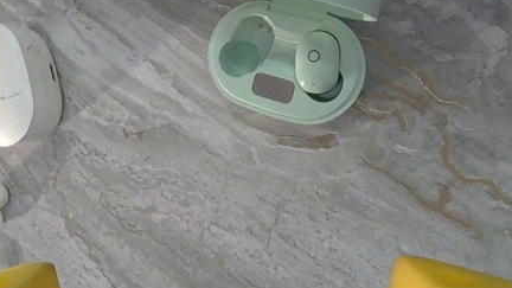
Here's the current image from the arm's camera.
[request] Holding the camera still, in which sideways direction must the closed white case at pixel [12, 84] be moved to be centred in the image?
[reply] right
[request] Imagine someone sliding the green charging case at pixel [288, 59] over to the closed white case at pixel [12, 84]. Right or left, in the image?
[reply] left
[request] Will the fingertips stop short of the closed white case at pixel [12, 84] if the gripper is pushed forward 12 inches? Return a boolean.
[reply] false
